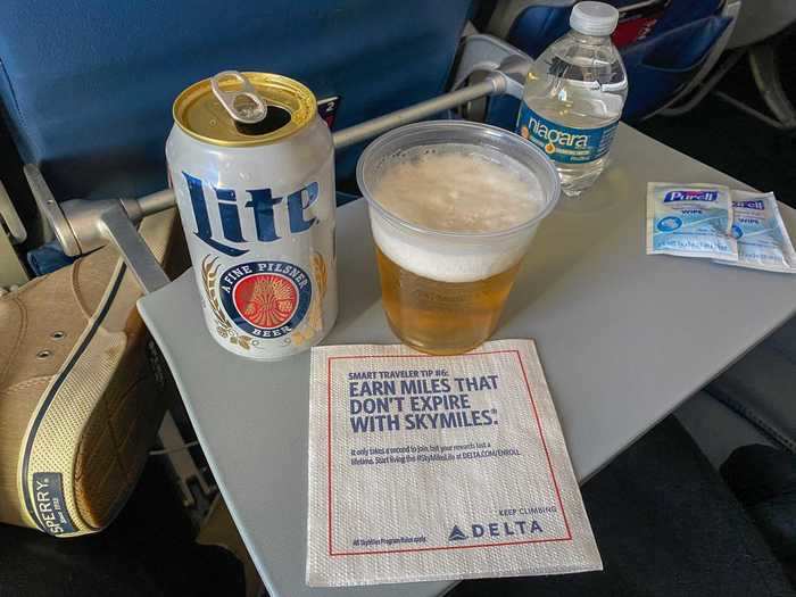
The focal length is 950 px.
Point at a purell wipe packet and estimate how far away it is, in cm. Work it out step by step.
Location: (690, 221)
Endpoints: (647, 205), (735, 239)
Size in the image = √((735 - 647)² + (239 - 205)²) = 94 px
True size ≈ 5.2 cm
Depth = focal length × true size / size in the image = 950 × 5.2 / 94 = 52.6 cm
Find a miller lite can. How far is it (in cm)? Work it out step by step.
Location: (257, 209)
Endpoints: (237, 73), (278, 357)
Size in the image = √((278 - 237)² + (357 - 73)²) = 287 px
True size ≈ 11.6 cm
Depth = focal length × true size / size in the image = 950 × 11.6 / 287 = 38.4 cm
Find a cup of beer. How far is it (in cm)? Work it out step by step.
Location: (453, 225)
Endpoints: (432, 353), (469, 123)
Size in the image = √((469 - 432)² + (353 - 123)²) = 233 px
True size ≈ 10.6 cm
Depth = focal length × true size / size in the image = 950 × 10.6 / 233 = 43.2 cm
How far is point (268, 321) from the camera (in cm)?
42.1
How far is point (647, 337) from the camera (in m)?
0.471
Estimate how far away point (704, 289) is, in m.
0.499
